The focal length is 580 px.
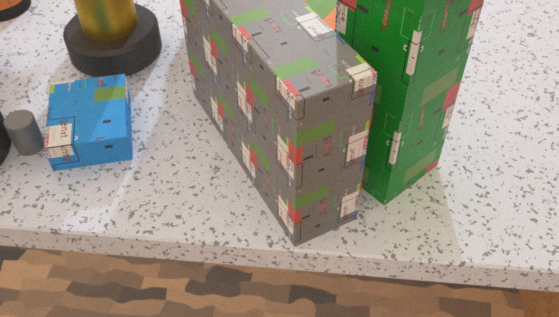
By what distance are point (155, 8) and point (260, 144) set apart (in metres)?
0.327

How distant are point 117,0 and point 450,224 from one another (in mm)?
372

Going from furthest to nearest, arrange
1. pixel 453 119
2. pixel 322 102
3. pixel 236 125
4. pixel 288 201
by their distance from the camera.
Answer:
pixel 453 119, pixel 236 125, pixel 288 201, pixel 322 102

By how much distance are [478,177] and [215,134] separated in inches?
9.44

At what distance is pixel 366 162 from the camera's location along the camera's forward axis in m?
0.475

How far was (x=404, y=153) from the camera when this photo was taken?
0.451 meters

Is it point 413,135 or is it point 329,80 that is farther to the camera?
point 413,135

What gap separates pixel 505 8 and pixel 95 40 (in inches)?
18.37

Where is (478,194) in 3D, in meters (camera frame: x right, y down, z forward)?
(0.169, 0.030, 0.494)

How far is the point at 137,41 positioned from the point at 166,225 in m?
0.212

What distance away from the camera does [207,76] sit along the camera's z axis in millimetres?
510

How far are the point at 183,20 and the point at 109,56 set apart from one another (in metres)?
0.106

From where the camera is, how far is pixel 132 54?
0.587 meters

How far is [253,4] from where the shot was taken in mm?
418

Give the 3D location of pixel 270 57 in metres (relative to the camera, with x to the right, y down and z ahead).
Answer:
(-0.006, -0.065, 0.376)

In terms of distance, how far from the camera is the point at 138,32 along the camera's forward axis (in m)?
0.598

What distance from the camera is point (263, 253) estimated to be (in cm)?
46.5

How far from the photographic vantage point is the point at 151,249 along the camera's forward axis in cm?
47.8

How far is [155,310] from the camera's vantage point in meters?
1.310

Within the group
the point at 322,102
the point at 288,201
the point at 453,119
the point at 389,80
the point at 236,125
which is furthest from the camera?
the point at 453,119

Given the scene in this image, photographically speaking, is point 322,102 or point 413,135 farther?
point 413,135

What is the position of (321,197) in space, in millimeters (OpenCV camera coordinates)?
(31, 28, 429)
